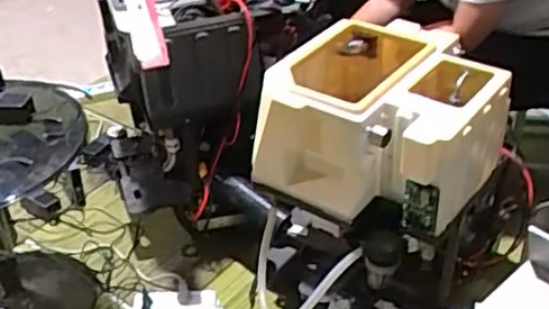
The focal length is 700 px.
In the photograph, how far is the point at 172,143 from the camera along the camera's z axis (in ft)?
5.25

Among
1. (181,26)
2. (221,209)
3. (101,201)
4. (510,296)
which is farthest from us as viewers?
(101,201)

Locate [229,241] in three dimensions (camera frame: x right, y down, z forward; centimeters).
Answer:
(-11.0, 21.1, 170.7)

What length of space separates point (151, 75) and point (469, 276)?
0.75m

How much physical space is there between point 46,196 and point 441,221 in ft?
3.44

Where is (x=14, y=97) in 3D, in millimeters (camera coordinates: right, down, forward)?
(-511, -112, 1365)

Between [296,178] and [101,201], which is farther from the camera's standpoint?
[101,201]

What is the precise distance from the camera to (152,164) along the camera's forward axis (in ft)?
5.57

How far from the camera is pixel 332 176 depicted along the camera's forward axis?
126.2cm

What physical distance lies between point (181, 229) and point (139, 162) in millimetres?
197

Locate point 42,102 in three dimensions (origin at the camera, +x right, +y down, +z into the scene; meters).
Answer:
(-0.469, -0.104, 1.405)

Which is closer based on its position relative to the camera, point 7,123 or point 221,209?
point 7,123

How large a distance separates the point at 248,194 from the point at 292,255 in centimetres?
16.7

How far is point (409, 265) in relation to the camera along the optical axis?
4.263 feet

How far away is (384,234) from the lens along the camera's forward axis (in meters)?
1.23

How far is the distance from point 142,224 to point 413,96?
81.5 centimetres

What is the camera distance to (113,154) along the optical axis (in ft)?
6.23

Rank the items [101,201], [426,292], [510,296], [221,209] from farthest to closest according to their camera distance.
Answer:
[101,201]
[221,209]
[426,292]
[510,296]

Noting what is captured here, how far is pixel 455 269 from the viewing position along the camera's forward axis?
1308 millimetres

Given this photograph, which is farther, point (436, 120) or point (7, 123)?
point (7, 123)

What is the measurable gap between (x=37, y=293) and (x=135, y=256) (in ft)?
0.80

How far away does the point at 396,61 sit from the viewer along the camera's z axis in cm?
140.5

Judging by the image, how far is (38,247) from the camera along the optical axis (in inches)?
68.90
